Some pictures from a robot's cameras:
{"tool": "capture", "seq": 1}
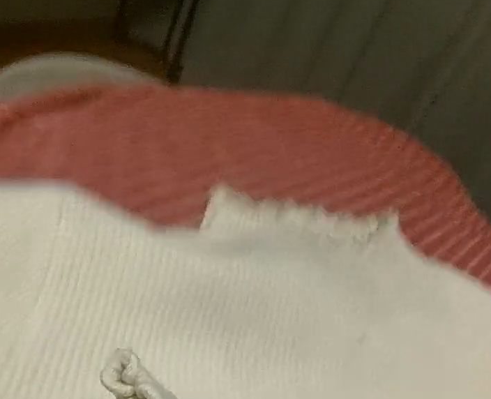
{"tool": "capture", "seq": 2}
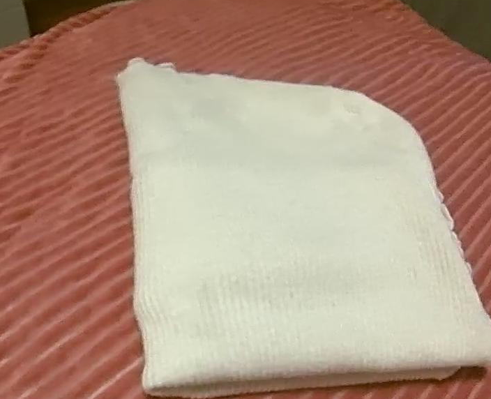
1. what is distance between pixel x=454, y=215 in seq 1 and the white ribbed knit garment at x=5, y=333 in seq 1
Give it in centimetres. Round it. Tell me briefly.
About 39 centimetres.
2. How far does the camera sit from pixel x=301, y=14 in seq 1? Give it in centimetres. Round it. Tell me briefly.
Approximately 125 centimetres.
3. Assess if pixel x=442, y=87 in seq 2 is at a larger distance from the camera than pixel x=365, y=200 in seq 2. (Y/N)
Y.
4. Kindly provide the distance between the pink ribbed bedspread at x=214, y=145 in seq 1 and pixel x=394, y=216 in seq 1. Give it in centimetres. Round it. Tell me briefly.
Approximately 13 centimetres.
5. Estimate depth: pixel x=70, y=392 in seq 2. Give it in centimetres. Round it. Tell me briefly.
Approximately 25 centimetres.
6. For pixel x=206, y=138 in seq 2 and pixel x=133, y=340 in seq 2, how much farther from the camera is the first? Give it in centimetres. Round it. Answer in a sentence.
Pixel x=206, y=138 in seq 2 sits 13 centimetres further back.
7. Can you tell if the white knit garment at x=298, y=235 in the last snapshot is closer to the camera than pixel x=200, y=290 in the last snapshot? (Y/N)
N.
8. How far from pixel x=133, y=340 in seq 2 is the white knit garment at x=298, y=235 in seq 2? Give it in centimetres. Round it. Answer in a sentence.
That's roughly 13 centimetres.
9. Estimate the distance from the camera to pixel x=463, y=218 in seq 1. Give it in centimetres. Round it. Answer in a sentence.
That's 45 centimetres.
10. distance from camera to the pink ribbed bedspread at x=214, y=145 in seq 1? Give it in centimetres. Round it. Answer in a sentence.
The camera is 36 centimetres from the pink ribbed bedspread at x=214, y=145 in seq 1.
